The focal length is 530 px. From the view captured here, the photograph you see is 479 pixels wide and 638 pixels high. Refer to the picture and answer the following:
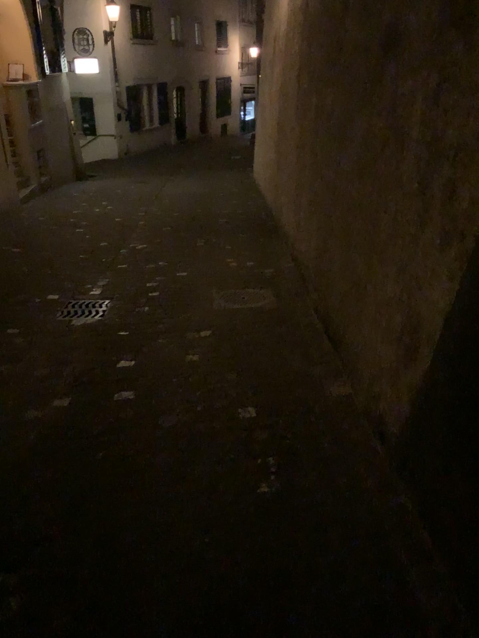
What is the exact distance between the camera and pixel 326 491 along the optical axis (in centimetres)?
204

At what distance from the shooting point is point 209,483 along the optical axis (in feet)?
6.92

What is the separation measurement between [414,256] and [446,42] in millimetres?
696

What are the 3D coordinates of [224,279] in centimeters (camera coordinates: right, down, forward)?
(-13, -31, 497)

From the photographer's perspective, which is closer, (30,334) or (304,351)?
(304,351)

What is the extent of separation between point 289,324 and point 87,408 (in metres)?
1.66

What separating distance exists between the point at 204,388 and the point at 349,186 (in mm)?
1395

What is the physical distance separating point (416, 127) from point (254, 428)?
1.46m

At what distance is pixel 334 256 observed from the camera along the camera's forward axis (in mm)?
3307

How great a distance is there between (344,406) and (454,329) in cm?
115

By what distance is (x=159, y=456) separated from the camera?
2.30 m

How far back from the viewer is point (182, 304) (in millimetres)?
4336

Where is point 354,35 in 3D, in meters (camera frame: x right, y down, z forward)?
(0.64, -1.53, 2.91)

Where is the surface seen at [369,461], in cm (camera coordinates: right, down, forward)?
(54, 62, 218)

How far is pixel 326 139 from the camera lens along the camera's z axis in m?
3.65

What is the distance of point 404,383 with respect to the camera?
1.95 metres

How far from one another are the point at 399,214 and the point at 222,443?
124 cm

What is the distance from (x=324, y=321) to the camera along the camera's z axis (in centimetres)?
368

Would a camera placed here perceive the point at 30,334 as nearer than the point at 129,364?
No

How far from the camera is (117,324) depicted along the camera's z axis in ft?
12.9
